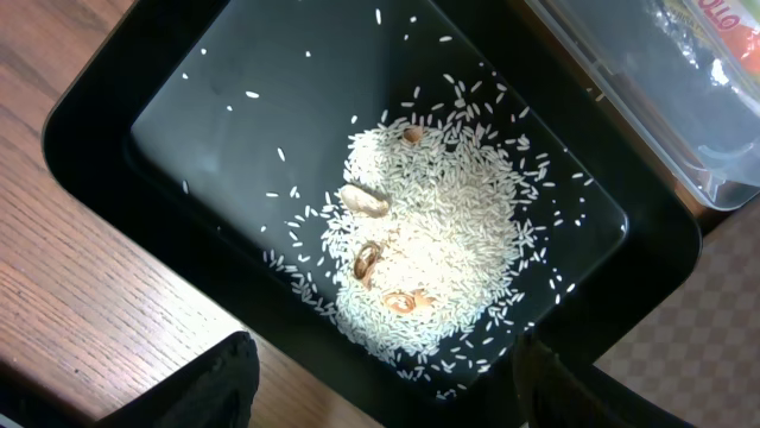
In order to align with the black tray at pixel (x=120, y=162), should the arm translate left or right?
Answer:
Left!
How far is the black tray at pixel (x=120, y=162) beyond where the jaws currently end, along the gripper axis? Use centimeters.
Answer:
About 12.0 cm along the axis.
